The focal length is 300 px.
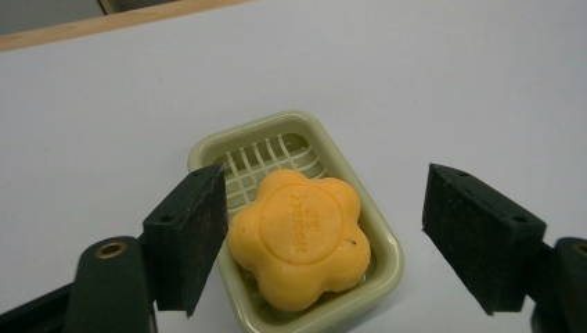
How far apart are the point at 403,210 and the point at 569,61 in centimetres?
24.3

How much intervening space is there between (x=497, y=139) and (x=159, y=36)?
31.0 centimetres

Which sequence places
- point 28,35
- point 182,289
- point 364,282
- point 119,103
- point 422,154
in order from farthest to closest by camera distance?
1. point 28,35
2. point 119,103
3. point 422,154
4. point 364,282
5. point 182,289

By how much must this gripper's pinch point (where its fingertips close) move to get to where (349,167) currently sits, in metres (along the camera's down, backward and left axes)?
(-0.007, -0.060, -0.023)

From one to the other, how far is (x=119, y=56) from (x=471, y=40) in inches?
13.22

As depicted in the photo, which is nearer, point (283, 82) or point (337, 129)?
point (337, 129)

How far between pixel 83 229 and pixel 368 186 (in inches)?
7.15

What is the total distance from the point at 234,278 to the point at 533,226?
0.12 metres

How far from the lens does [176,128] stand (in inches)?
8.93

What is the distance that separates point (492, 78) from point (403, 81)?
0.08 meters

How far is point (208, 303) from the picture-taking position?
0.16 metres

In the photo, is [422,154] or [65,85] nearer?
[422,154]

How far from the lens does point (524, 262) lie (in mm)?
65

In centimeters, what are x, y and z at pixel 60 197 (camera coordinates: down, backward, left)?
(2.0, -19.4, 15.2)

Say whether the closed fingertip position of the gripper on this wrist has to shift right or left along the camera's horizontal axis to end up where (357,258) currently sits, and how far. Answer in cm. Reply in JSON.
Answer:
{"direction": "right", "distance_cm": 1.8}

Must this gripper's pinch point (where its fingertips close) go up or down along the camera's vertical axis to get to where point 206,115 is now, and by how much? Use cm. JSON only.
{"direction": "up", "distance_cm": 4.7}

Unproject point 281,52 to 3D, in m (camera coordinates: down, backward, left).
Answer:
(-0.106, -0.279, 0.011)

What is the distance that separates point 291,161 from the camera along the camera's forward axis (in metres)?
0.19

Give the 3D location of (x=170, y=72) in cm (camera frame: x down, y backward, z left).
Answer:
(-8.2, -26.1, 10.7)

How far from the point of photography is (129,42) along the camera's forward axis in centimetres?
28.3

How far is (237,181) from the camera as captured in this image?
0.18 metres

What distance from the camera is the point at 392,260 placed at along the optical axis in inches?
5.67

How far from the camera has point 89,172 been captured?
0.20 m

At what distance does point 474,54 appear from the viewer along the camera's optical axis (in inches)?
11.15

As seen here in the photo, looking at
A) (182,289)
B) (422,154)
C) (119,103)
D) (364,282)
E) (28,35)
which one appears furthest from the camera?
(28,35)

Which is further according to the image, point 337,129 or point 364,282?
point 337,129

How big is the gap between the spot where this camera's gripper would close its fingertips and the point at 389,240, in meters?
0.06
